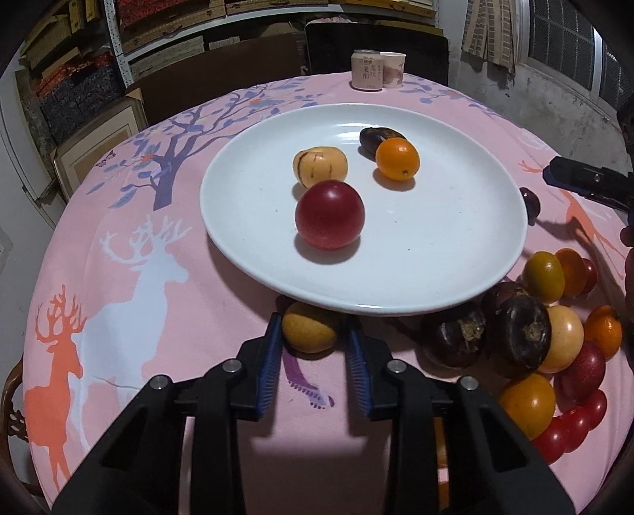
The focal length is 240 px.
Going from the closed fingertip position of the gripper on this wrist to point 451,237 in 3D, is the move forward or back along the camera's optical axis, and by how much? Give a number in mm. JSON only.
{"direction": "forward", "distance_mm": 20}

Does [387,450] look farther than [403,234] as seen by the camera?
No

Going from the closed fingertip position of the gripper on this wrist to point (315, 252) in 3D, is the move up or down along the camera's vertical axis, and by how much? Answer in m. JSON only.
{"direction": "up", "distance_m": 0.040}

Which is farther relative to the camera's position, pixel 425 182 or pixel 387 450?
pixel 425 182

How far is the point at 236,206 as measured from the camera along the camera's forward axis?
0.558 feet

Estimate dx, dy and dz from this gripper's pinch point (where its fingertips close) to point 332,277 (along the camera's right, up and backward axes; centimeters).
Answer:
(1.1, 2.5, -0.8)

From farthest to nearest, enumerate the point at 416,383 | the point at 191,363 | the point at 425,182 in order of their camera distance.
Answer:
the point at 425,182 > the point at 191,363 > the point at 416,383

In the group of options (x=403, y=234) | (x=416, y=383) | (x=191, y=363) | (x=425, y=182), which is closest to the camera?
(x=416, y=383)

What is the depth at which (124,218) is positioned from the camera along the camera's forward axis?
20.6 centimetres

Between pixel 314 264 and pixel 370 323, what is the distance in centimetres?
4.7

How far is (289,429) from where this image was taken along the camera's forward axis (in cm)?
9.6

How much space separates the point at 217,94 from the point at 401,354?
4.308 feet

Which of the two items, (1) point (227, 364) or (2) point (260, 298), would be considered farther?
(2) point (260, 298)

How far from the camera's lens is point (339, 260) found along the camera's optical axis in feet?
0.48

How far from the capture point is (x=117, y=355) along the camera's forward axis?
0.367ft

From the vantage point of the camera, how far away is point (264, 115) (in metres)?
0.33

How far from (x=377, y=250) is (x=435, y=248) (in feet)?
0.13

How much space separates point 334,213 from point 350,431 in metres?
0.11

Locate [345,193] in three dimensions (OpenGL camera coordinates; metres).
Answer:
(0.017, 0.037, -0.129)

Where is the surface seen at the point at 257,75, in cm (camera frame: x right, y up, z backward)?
(-28.1, 93.8, -94.7)

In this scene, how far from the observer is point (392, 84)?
410 mm

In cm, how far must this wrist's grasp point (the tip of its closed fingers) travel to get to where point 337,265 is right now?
3.8

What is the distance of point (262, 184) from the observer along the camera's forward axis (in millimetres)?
199

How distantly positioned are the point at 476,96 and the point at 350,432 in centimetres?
187.7

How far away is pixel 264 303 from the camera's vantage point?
0.14 meters

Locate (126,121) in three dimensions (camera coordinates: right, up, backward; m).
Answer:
(-0.908, 0.681, -0.774)

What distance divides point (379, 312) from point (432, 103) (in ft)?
1.48
